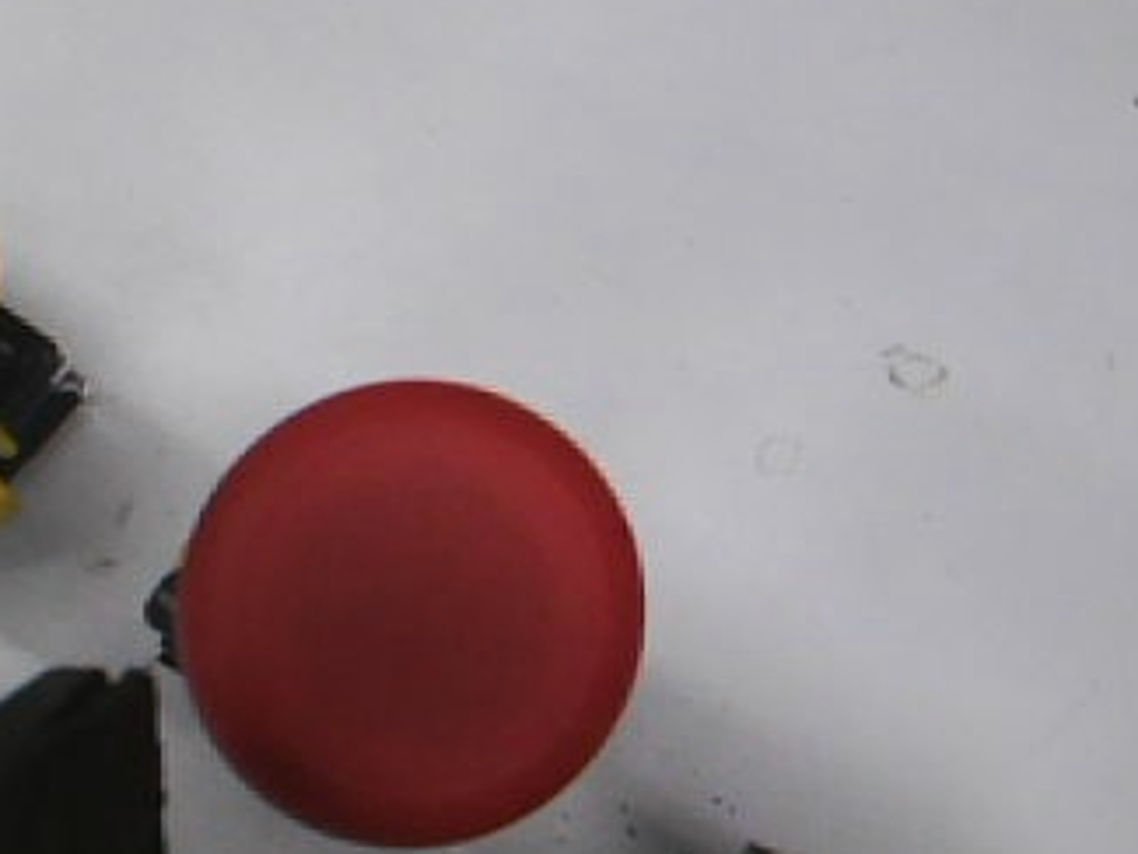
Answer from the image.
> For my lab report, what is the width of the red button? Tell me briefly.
The span of the red button from edge to edge is 1.5 inches.
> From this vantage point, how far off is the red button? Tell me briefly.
Measured from the camera, the red button is 5.6 inches away.
